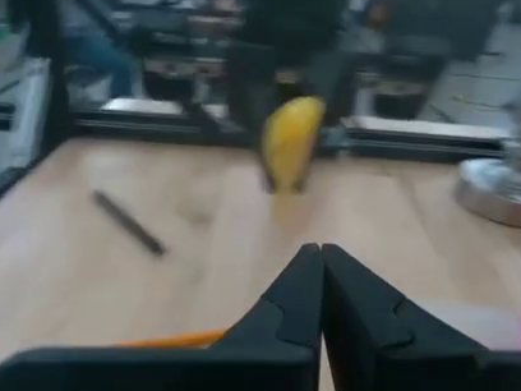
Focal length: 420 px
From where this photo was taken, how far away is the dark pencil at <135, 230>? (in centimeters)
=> 41.6
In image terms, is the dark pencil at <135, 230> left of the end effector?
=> yes
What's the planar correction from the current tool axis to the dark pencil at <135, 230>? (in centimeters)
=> left by 16.1 and down by 12.0
